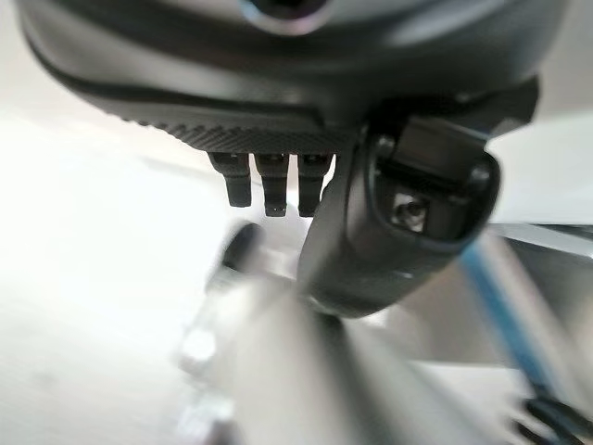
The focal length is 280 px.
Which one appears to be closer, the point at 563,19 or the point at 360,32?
the point at 360,32

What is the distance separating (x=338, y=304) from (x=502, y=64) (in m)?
0.075

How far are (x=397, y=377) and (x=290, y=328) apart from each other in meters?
0.051

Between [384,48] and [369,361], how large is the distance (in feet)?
0.374

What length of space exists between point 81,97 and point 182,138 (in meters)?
0.021

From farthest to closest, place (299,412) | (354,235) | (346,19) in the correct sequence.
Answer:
(299,412) > (354,235) > (346,19)

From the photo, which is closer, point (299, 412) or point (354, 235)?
point (354, 235)

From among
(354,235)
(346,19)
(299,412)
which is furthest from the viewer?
(299,412)

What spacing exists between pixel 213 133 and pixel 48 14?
33 millimetres

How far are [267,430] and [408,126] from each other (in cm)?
11.6

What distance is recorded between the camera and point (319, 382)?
0.115 m

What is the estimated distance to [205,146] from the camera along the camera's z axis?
0.076 m

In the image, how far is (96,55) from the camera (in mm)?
48

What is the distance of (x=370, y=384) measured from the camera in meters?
0.115

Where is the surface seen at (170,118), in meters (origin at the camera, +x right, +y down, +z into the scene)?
(-0.030, -0.025, 0.061)

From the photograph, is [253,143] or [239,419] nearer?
[253,143]

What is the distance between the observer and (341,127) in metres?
0.062

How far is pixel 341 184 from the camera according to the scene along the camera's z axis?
0.240 feet

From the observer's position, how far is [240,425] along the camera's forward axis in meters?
0.117

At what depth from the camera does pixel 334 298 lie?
0.304ft

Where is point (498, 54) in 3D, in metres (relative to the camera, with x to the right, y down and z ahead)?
(0.031, -0.029, 0.046)

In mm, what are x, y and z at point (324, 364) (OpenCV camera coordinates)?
(6, 54, 117)

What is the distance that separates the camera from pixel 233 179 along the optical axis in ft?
0.449
